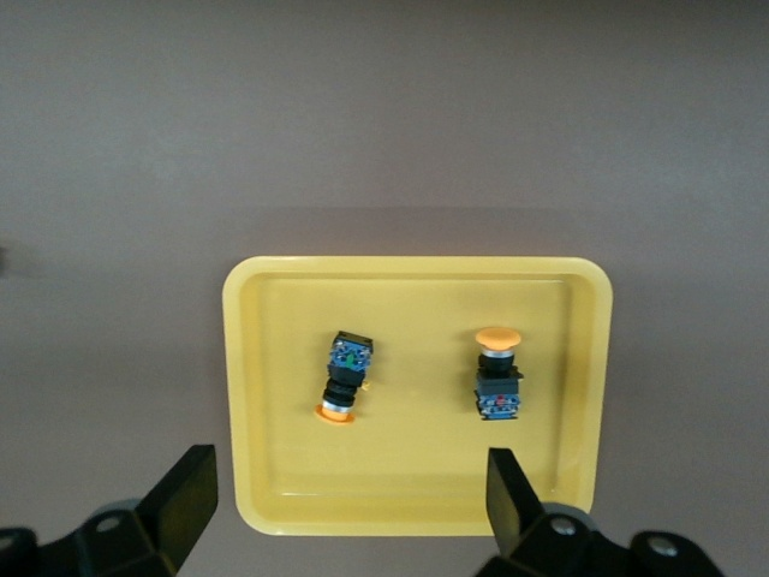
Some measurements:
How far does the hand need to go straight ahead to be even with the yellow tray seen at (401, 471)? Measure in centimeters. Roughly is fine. Estimated 27cm.
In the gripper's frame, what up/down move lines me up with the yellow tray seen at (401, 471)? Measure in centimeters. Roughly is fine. Shift 15cm down.
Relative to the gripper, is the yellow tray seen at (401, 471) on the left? No.
